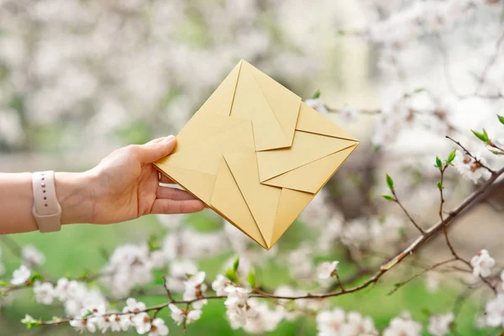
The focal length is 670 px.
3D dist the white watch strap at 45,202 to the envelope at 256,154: 8.0 in
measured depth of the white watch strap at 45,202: 24.5 in
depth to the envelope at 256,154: 24.6 in
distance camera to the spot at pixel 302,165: 24.4 in
